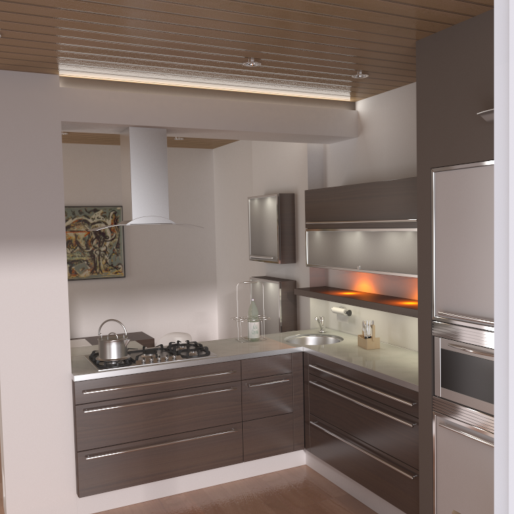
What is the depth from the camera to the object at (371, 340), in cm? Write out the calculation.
Edge pixels: (372, 321), (372, 349)
Actual size across the view ~ 20.2 cm
Apparent size = 349 - 321 = 28 px
Focal length ~ 600 px
Depth = focal length * actual size / apparent size = 600 * 20.2 / 28 = 432.9 cm
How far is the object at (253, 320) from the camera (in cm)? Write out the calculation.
Edge pixels: (252, 298), (254, 340)
Actual size across the view ~ 32.0 cm
Apparent size = sqrt((254 - 252)**2 + (340 - 298)**2) = 42 px
Depth = focal length * actual size / apparent size = 600 * 32.0 / 42 = 457.1 cm
